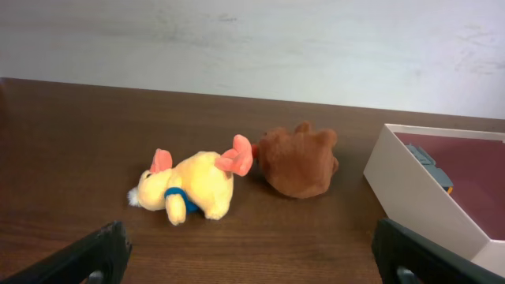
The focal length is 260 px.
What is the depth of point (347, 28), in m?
0.555
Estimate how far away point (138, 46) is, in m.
0.569
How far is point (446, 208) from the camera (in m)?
0.245
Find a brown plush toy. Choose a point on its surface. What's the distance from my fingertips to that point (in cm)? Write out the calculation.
Where the fingertips would meet: pixel (251, 233), depth ≈ 9.5 cm
Brown plush toy: pixel (297, 161), depth ≈ 32.6 cm
Ahead = object depth - fingertip depth = 32.6 - 9.5 = 23.1 cm
Right of the fingertips ≈ 5.6 cm
Down from the fingertips ≈ -1.0 cm
Distance = √(ahead² + right² + down²) = √(23.1² + 5.6² + (-1.0)²) = 23.8 cm
